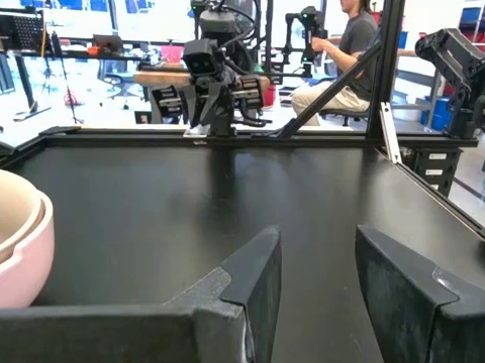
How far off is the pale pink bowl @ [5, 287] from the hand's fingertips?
0.246 m
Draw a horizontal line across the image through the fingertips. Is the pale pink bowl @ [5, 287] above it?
no
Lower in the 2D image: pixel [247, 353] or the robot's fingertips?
pixel [247, 353]
